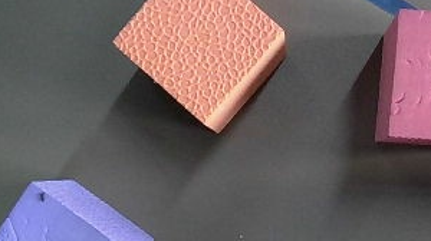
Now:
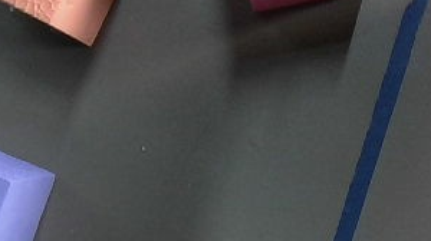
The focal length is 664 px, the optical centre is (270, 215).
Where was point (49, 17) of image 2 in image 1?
[205, 118]
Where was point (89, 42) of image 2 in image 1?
[219, 130]
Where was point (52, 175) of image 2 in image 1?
[152, 240]
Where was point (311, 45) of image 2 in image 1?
[418, 184]
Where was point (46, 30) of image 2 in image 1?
[181, 108]
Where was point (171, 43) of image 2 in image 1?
[292, 149]
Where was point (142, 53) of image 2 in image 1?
[263, 151]
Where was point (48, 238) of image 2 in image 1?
out of view
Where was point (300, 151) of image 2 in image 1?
out of view
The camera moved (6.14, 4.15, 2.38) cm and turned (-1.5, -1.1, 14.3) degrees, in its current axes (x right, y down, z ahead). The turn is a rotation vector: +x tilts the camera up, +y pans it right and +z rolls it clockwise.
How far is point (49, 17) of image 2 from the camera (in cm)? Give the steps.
Same point in image 1: (205, 118)
Lens distortion: small
Without the rotation = (205, 118) rotated by (1.5, 1.1, -14.3) degrees = (193, 118)
Shift in x = 193 - 49 = 144 px
Pixels from centre = 193 - 270 = -77 px
Depth = (focal length × move right - pixels from centre × move ahead) / shift = (664 × 6.14 - (-77) × 2.38) / 144 = (4076.96 - (-183.26)) / 144 = 4260.22 / 144 = 29.6 cm
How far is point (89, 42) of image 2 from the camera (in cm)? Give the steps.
Same point in image 1: (219, 130)
Lens distortion: small
Without the rotation = (219, 130) rotated by (1.5, 1.1, -14.3) degrees = (210, 126)
Shift in x = 210 - 89 = 121 px
Pixels from centre = 210 - 270 = -60 px
Depth = (focal length × move right - pixels from centre × move ahead) / shift = (664 × 6.14 - (-60) × 2.38) / 121 = (4076.96 - (-142.8)) / 121 = 4219.76 / 121 = 34.9 cm
